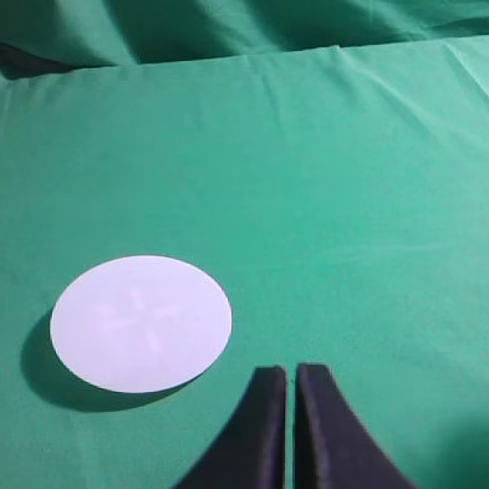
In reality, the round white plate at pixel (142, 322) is 11.7 centimeters wide.
